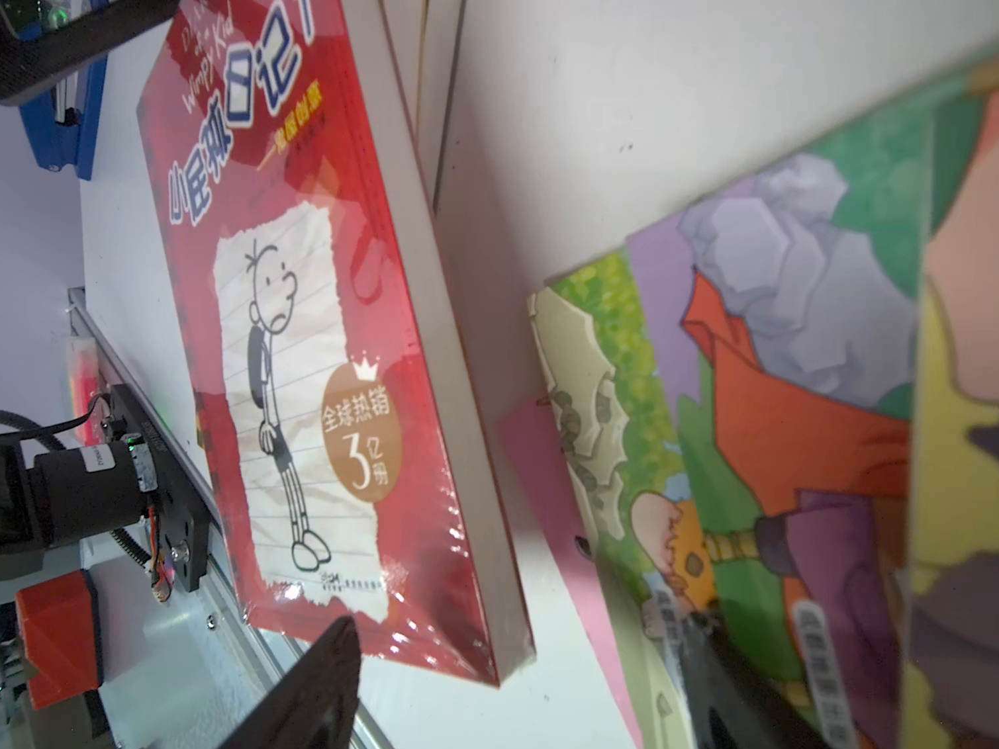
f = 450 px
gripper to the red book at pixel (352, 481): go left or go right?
From what I can see, left.
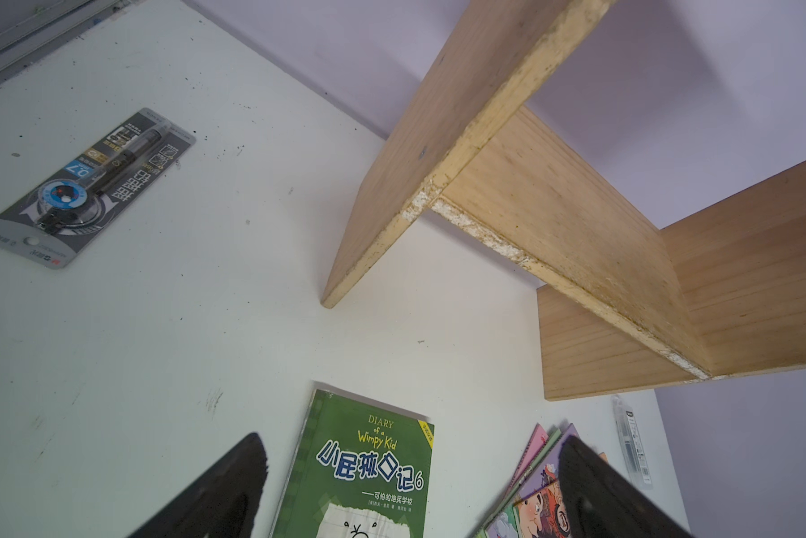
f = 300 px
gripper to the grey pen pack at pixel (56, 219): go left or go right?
From what I can see, left.
